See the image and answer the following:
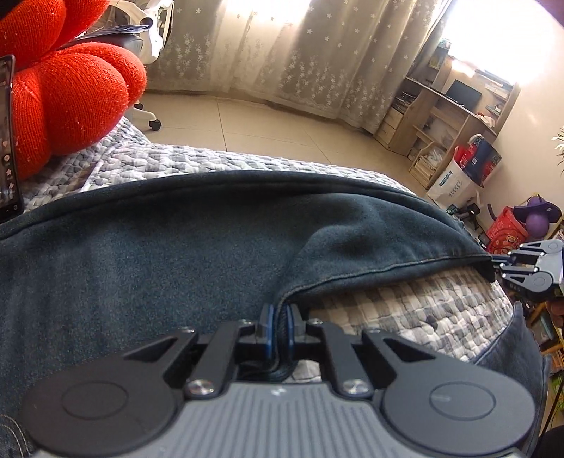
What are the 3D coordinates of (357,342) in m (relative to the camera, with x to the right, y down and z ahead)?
(0.029, 0.034, 0.088)

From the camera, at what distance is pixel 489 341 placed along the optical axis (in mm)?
217

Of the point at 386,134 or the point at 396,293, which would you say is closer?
the point at 396,293

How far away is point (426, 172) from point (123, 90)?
197.6 centimetres

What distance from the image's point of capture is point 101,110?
0.678 feet

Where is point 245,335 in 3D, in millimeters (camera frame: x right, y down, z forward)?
(-13, 34, 98)

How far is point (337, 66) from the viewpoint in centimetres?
159.6

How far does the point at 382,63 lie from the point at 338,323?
2.250 m

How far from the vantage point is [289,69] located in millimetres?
1570

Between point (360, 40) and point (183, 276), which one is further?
point (360, 40)

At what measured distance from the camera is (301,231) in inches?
8.89

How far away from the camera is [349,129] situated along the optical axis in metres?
2.062

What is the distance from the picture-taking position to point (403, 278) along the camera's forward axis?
216 mm

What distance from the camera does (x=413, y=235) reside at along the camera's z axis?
25.2 cm

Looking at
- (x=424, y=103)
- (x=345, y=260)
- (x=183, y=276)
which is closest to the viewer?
(x=183, y=276)

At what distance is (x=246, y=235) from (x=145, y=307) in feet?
0.319

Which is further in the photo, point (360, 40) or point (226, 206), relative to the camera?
point (360, 40)

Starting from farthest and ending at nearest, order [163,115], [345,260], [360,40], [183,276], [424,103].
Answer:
[424,103] → [360,40] → [163,115] → [345,260] → [183,276]

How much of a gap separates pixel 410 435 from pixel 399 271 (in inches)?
7.55

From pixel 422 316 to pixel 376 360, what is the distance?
17.6cm

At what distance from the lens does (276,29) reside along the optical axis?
1329 millimetres

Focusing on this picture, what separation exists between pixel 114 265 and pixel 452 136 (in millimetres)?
2206

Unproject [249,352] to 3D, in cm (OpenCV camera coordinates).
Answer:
(-1.1, 3.9, 9.3)
